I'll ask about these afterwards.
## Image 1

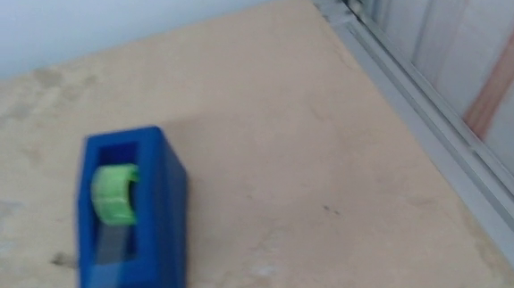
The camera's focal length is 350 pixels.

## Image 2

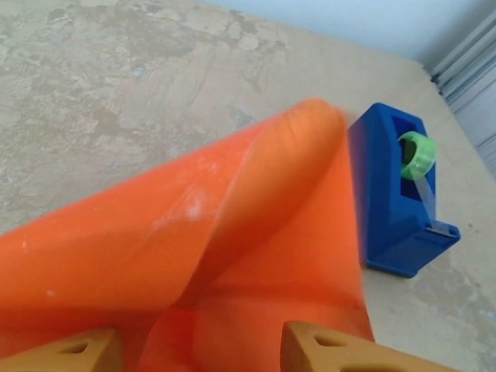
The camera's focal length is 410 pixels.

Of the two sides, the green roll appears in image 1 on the left.
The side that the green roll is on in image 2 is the right.
